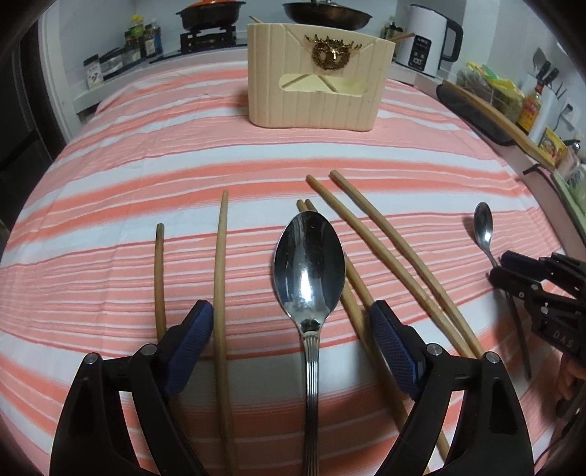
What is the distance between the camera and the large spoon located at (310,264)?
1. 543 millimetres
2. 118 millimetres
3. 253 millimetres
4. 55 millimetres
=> 2
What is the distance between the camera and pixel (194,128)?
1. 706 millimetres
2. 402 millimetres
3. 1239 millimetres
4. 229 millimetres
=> 4
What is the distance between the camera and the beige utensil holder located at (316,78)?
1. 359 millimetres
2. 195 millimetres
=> 2
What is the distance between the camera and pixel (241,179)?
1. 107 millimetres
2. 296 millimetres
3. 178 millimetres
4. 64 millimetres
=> 3
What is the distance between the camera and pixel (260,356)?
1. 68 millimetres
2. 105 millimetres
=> 2
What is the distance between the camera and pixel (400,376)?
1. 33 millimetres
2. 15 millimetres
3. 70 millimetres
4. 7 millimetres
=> 3
